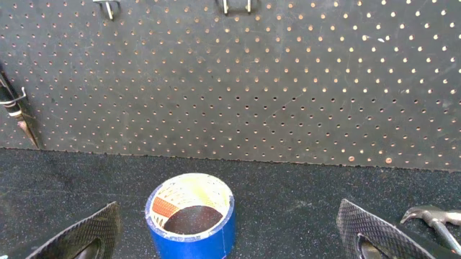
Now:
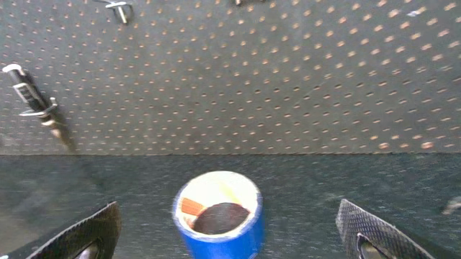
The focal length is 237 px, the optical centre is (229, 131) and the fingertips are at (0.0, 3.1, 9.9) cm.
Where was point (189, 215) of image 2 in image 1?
[161, 216]
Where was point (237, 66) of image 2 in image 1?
[220, 72]
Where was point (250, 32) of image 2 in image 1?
[235, 40]
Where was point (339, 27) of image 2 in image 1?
[317, 45]
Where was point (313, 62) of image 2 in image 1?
[292, 75]
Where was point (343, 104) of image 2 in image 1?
[317, 117]
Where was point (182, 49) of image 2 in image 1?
[167, 50]
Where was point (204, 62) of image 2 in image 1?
[188, 66]
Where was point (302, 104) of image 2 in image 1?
[279, 114]
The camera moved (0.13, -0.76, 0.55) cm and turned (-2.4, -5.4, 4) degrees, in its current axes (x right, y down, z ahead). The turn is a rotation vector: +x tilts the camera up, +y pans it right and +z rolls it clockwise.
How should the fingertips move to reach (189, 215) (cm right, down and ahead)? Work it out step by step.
Match in image 1: (161, 216)
Lens distortion: small
Without the rotation = (161, 216) rotated by (2.4, 5.4, -4) degrees = (191, 207)
Disparity in y = 207 − 215 = -8 px, too small to triangulate
Estimated depth ≈ 26.4 cm
Right of the camera = (x − centre x) × depth ÷ focal length = (189 − 229) × 26.4 ÷ 237 = -4.5 cm
Down from the camera = (y − centre y) × depth ÷ focal length = (215 − 131) × 26.4 ÷ 237 = 9.4 cm
Offset = (right, down, depth) − fingertips = (-4.5, 9.4, 26.4) − (0.0, 3.1, 9.9) = (-4.5, 6.3, 16.5) cm
Between the fingers? no
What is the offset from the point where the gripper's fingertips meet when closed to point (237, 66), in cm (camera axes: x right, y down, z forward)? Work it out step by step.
Match in image 1: (220, 72)
Lens distortion: small
Without the rotation = (220, 72) rotated by (2.4, 5.4, -4) degrees = (238, 61)
Disparity in y = 61 − 66 = -5 px, too small to triangulate
Estimated depth ≈ 31.0 cm
Right of the camera = (x − centre x) × depth ÷ focal length = (237 − 229) × 31.0 ÷ 237 = 1.0 cm
Down from the camera = (y − centre y) × depth ÷ focal length = (66 − 131) × 31.0 ÷ 237 = -8.5 cm
Offset = (right, down, depth) − fingertips = (1.0, -8.5, 31.0) − (0.0, 3.1, 9.9) = (1.0, -11.6, 21.1) cm
Between the fingers? no
